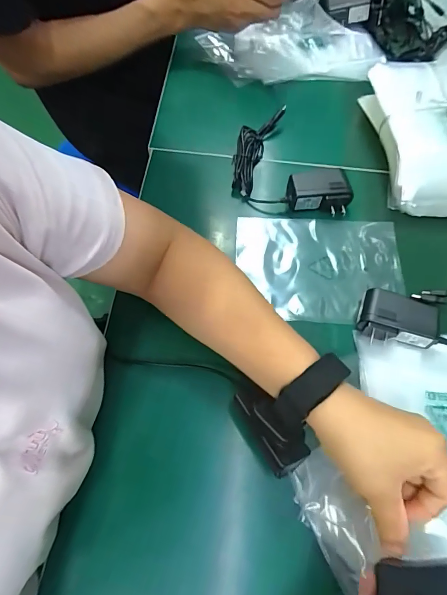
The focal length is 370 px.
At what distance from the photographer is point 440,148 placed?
1.414ft

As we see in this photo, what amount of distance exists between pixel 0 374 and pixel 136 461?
0.21 metres

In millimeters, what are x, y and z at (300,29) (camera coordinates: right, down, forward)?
(119, -417, 570)

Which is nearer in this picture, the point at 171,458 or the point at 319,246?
the point at 171,458

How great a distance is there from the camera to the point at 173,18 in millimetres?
498

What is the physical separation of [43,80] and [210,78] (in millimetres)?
232

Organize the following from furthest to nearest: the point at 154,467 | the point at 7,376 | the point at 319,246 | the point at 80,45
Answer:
1. the point at 80,45
2. the point at 319,246
3. the point at 154,467
4. the point at 7,376

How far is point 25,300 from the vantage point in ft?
0.71

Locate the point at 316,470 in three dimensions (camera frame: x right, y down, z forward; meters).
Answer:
(0.081, 0.151, 0.321)

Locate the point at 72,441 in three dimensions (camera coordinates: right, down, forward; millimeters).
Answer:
(-109, 104, 266)

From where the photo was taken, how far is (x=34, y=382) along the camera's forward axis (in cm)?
22.1

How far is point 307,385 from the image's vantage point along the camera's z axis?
10.14 inches

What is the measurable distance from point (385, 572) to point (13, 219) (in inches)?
12.19

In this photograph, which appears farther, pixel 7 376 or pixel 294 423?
pixel 294 423

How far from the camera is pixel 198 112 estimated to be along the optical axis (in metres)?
0.57

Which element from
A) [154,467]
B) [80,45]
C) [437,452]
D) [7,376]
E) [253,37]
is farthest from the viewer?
[253,37]

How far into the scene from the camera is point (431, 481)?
245 millimetres

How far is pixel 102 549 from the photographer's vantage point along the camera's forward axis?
0.33 m

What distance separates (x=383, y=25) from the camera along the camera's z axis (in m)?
0.57

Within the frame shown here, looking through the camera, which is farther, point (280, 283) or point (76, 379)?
point (280, 283)

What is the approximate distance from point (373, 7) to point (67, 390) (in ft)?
2.27

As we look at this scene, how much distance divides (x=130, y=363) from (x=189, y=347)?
0.205 ft

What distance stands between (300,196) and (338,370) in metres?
0.23
